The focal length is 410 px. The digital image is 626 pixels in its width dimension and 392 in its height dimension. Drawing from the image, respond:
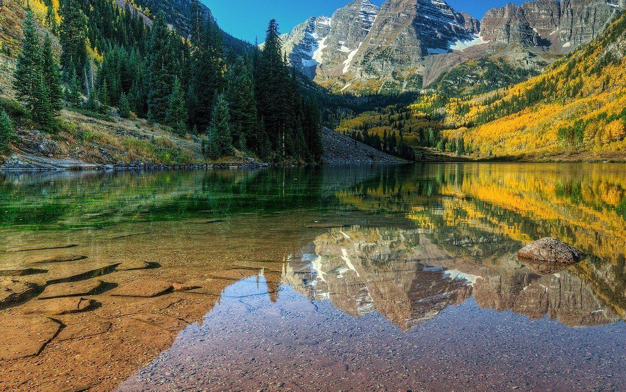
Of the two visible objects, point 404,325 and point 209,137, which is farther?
point 209,137

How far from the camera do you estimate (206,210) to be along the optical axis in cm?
2093

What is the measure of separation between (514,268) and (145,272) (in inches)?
365

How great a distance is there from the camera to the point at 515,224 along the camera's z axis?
1793 cm

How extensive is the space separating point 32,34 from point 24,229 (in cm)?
5987

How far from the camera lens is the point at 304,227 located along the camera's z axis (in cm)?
1671

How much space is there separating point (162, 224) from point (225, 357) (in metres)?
12.1

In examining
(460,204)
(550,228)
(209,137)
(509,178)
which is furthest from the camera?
(209,137)

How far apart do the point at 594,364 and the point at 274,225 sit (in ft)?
41.4

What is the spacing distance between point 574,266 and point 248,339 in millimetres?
9084

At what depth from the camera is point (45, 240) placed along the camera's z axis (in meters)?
12.8

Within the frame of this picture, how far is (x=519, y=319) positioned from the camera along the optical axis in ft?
24.9

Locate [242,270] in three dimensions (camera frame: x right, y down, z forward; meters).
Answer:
(-1.80, 1.88, 10.35)

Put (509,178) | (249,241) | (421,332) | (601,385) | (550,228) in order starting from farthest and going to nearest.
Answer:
(509,178) > (550,228) > (249,241) > (421,332) > (601,385)

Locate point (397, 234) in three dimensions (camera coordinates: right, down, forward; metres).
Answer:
(3.11, 1.46, 15.68)

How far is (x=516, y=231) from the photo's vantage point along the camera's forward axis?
16248 mm

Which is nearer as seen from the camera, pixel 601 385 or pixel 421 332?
pixel 601 385

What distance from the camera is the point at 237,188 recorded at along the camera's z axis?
34042 millimetres

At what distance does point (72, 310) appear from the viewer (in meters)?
7.09

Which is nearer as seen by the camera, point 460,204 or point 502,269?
point 502,269

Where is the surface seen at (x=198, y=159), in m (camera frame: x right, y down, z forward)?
(-19.94, -6.21, 70.94)

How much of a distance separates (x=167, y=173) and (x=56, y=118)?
20.2m

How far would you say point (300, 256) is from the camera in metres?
12.0
